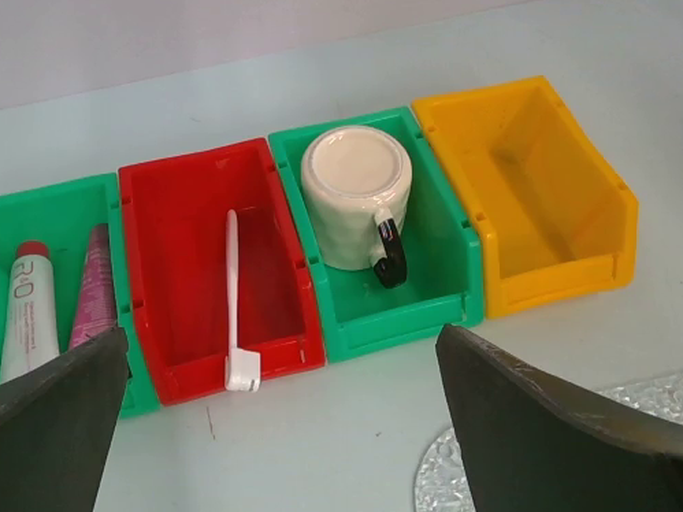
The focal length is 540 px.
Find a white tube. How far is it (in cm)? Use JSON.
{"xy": [21, 312], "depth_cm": 40.5}
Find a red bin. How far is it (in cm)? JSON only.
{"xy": [138, 271], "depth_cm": 37.7}
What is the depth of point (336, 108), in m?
0.558
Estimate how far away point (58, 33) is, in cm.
52.0
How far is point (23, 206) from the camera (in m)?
0.429
